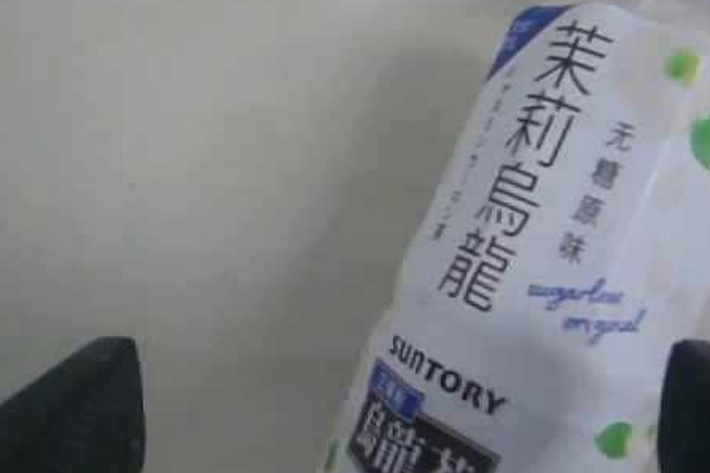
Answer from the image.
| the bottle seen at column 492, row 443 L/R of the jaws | right |
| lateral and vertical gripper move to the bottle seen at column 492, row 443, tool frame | right 18 mm, down 25 mm |
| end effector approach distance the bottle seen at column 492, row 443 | 17 mm |
